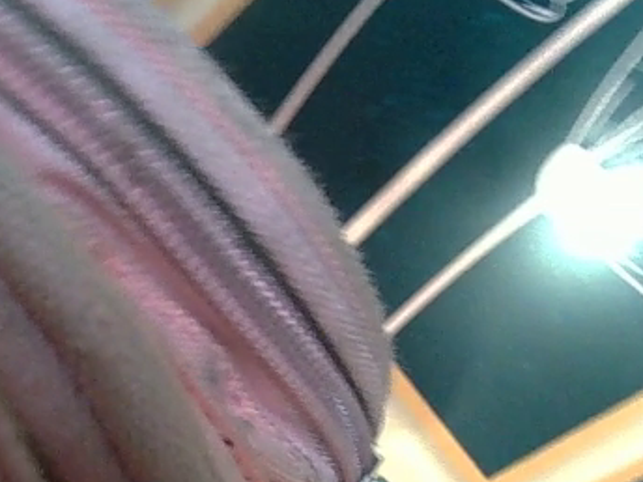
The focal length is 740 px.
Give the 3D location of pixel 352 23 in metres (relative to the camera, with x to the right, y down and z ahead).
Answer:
(0.015, -0.118, 0.424)

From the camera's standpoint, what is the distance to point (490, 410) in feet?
1.44

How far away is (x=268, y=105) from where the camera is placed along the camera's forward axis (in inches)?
17.25

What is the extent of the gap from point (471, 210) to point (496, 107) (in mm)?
55

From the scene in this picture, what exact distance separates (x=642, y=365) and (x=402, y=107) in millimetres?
191

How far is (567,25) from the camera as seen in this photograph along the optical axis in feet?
1.32

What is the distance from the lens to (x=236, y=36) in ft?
1.43

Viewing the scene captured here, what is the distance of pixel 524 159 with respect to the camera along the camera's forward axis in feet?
1.37

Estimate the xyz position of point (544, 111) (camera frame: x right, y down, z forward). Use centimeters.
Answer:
(11.4, -6.6, 41.2)

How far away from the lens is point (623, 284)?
41.7cm

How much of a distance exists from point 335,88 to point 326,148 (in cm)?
3.3

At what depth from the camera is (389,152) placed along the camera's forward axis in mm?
430

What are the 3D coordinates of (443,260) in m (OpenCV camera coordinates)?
(0.068, 0.012, 0.432)

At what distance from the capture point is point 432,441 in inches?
17.62

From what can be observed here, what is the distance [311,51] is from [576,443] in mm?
269

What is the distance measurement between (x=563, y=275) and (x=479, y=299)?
0.149 feet

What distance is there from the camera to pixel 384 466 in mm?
453

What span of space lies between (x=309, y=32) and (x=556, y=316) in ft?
0.68
